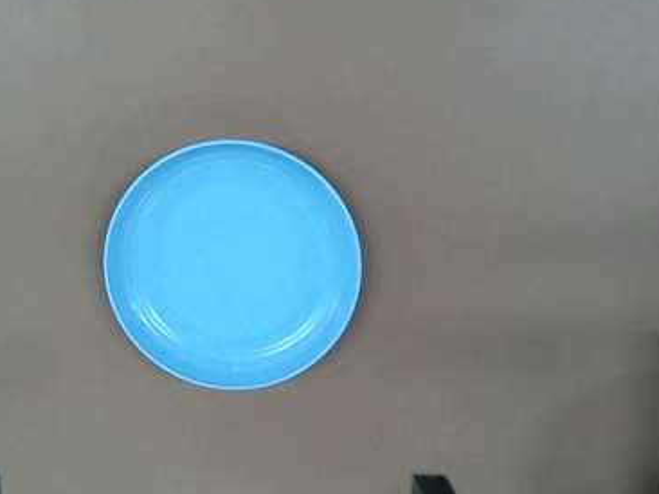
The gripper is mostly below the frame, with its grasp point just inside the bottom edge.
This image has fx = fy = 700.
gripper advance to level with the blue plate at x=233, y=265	39.4 cm.
